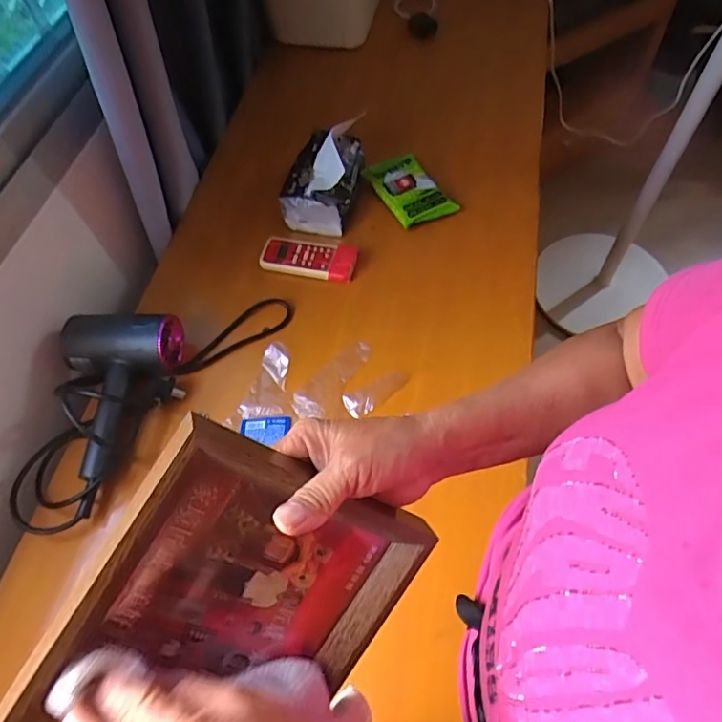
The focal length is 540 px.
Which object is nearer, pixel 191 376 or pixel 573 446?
pixel 573 446

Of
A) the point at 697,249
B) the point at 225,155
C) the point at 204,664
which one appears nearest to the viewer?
the point at 204,664

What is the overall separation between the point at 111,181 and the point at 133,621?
582 mm

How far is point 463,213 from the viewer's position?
0.795 meters

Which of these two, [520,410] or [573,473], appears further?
[520,410]

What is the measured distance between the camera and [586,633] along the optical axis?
0.249 meters

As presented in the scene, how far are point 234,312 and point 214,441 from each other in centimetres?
49.1

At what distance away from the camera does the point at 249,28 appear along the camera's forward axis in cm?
94.7

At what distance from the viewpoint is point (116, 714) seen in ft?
0.914

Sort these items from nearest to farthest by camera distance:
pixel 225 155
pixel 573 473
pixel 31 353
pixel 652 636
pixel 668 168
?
pixel 652 636, pixel 573 473, pixel 31 353, pixel 225 155, pixel 668 168

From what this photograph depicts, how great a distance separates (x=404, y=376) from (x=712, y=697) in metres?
0.507

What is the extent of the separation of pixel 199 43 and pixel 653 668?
3.008 feet

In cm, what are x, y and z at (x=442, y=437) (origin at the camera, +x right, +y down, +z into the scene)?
(5.0, 4.7, 33.3)

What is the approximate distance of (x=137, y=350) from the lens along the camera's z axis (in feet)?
2.152

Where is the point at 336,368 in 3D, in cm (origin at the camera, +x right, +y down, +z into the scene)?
(-3.0, 0.8, 69.0)

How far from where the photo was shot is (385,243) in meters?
0.783

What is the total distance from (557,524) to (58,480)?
564 millimetres

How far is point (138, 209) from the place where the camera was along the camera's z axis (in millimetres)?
754

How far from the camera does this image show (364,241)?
79.4 centimetres

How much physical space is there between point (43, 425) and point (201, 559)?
18.05 inches

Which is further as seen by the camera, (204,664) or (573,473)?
(204,664)

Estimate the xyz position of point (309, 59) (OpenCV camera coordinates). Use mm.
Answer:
(-99, -589, 1038)

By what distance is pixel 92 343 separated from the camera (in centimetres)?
66.2
